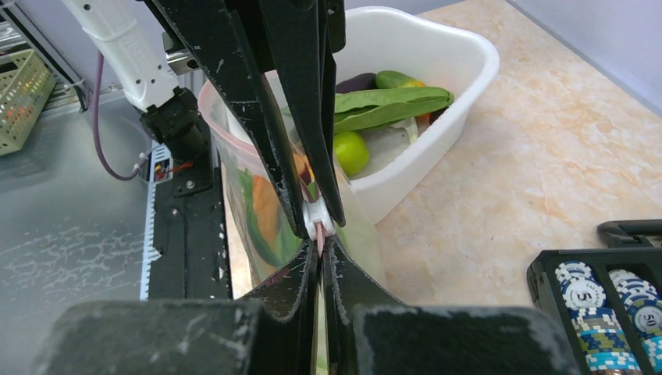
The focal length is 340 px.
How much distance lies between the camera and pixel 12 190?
0.647m

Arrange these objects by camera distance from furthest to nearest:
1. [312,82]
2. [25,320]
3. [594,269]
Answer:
[25,320] → [594,269] → [312,82]

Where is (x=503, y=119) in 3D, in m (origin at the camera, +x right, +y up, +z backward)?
(0.293, 0.119, -0.572)

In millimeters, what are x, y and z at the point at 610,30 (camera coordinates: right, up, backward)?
(498, 284, -594)

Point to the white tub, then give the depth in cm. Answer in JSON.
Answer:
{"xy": [469, 62], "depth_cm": 48.8}

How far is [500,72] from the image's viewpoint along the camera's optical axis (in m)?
0.644

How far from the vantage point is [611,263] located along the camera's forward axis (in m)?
0.363

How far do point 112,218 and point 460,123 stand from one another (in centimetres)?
58.7

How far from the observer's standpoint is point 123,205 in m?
0.582

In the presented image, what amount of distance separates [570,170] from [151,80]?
0.624 m

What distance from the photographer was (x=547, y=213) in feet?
1.519

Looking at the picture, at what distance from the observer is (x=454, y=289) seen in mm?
423

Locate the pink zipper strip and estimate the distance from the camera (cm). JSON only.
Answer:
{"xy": [321, 234], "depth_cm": 12.2}

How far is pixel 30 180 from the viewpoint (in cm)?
65.8

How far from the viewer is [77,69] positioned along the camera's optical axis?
0.753 metres

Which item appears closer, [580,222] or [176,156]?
[580,222]

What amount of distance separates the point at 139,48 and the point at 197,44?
43.5 centimetres

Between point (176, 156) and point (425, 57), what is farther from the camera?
point (176, 156)

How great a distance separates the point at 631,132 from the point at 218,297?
0.670 meters
